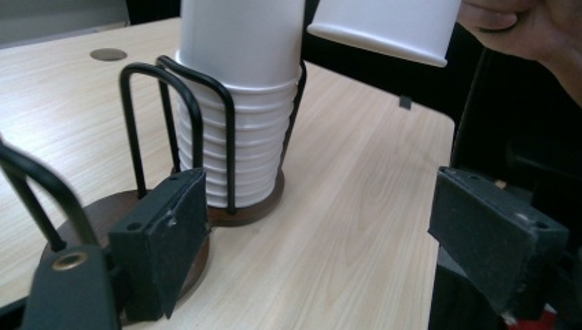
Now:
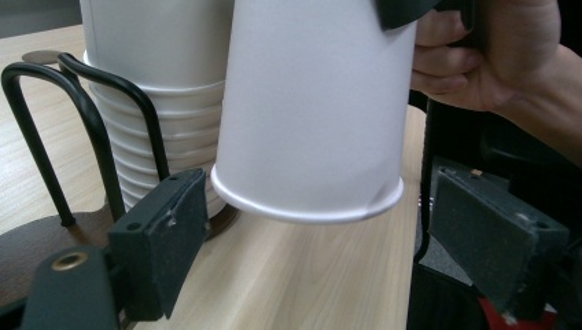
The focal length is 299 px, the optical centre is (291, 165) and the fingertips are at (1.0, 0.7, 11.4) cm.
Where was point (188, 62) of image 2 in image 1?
[266, 66]
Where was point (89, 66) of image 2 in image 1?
[184, 66]
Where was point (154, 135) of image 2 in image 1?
[230, 127]
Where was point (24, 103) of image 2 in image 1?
[129, 95]
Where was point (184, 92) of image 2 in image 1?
[260, 91]
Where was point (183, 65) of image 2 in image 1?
[262, 68]
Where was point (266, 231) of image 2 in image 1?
[308, 216]
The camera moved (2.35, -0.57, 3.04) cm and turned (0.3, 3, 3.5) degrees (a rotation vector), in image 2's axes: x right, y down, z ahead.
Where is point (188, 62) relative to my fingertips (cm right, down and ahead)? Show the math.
Match in image 1: (266, 66)
Lens distortion: small
With the camera's turn undone = (266, 66) rotated by (-0.3, -3, -3.5) degrees = (244, 69)
Shift in x = 244 - 188 = 56 px
Pixels from centre = 244 - 291 = -47 px
Depth = (focal length × move right - pixels from centre × move ahead) / shift = (299 × 2.35 - (-47) × 3.04) / 56 = (702.65 - (-142.88)) / 56 = 845.53 / 56 = 15.1 cm
Right of the camera = (x - centre x) × depth / focal length = (188 - 291) × 15.1 / 299 = -5.2 cm
Down from the camera = (y - centre y) × depth / focal length = (62 - 165) × 15.1 / 299 = -5.2 cm
Offset = (right, down, depth) - fingertips = (-5.2, -5.2, 15.1) - (1.0, 0.7, 11.4) = (-6.2, -5.9, 3.7) cm
Between the fingers? no
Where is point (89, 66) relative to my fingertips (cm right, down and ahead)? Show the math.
Match in image 1: (184, 66)
Lens distortion: small
With the camera's turn undone = (184, 66) rotated by (-0.3, -3, -3.5) degrees = (160, 73)
Shift in x = 160 - 89 = 71 px
Pixels from centre = 160 - 291 = -131 px
Depth = (focal length × move right - pixels from centre × move ahead) / shift = (299 × 2.35 - (-131) × 3.04) / 71 = (702.65 - (-398.24)) / 71 = 1100.89 / 71 = 15.5 cm
Right of the camera = (x - centre x) × depth / focal length = (89 - 291) × 15.5 / 299 = -10.5 cm
Down from the camera = (y - centre y) × depth / focal length = (66 - 165) × 15.5 / 299 = -5.1 cm
Offset = (right, down, depth) - fingertips = (-10.5, -5.1, 15.5) - (1.0, 0.7, 11.4) = (-11.5, -5.8, 4.1) cm
Between the fingers? no
